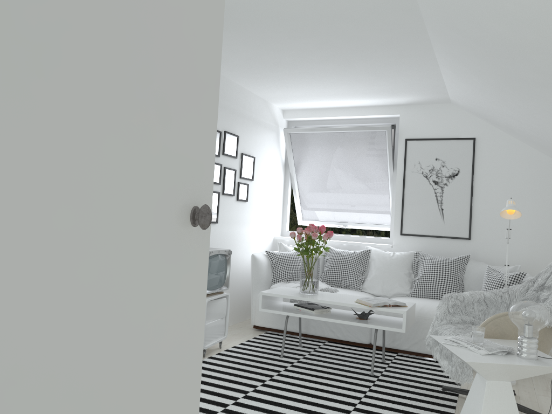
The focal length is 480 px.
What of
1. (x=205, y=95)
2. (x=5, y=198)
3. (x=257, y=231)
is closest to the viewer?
(x=5, y=198)

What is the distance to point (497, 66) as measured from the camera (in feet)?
10.2

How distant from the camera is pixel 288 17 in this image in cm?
321

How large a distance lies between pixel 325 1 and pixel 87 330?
280 centimetres

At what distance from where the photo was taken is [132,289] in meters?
0.66

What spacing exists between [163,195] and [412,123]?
16.3 feet

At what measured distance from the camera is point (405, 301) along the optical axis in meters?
4.36

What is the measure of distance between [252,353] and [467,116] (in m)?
3.30

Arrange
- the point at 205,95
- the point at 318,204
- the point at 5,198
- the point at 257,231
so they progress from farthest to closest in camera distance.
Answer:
the point at 318,204 > the point at 257,231 > the point at 205,95 > the point at 5,198

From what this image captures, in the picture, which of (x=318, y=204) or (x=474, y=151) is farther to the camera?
(x=318, y=204)

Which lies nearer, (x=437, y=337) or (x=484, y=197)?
(x=437, y=337)

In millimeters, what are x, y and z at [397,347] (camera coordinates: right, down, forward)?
(1064, 1235, 4203)

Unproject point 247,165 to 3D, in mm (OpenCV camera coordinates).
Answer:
(-309, -442, 5120)

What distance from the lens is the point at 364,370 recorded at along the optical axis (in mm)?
3711

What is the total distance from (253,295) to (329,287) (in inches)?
30.6

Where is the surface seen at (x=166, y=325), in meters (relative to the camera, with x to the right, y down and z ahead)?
(-0.17, 0.18, 0.72)

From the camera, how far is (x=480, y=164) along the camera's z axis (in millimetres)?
4991

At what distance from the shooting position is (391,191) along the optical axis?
5618mm

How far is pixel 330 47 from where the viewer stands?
3.71m

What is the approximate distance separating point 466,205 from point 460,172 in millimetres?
353

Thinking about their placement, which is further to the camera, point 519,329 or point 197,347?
point 519,329

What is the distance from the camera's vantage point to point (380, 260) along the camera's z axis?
16.1 feet

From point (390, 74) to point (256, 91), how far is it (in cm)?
151
